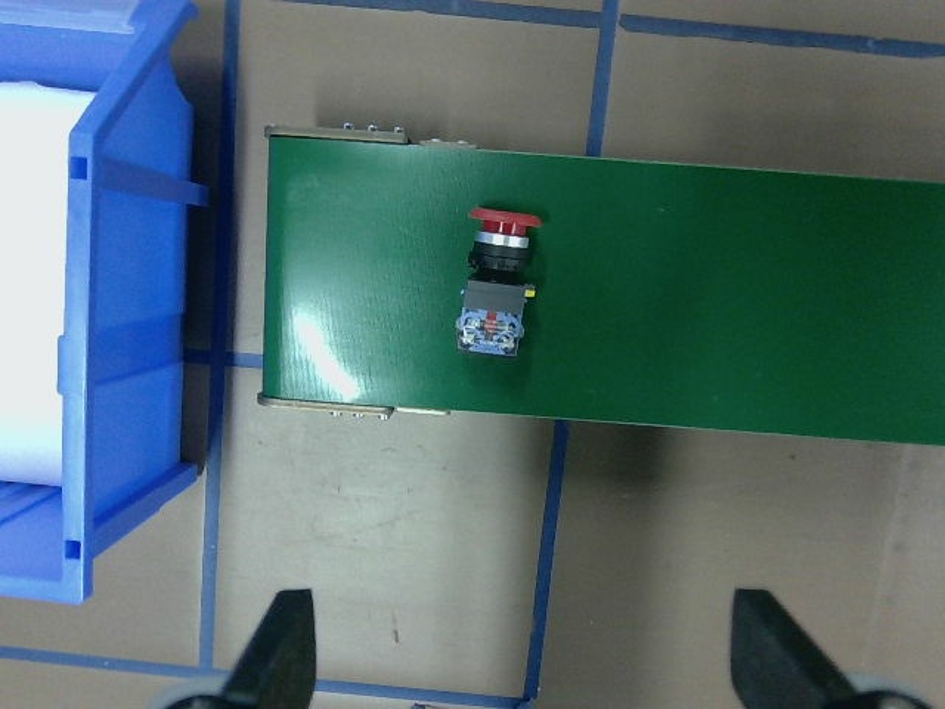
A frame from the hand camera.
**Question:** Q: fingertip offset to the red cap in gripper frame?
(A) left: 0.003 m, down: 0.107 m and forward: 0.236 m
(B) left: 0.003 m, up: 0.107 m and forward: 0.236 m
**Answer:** (B) left: 0.003 m, up: 0.107 m and forward: 0.236 m

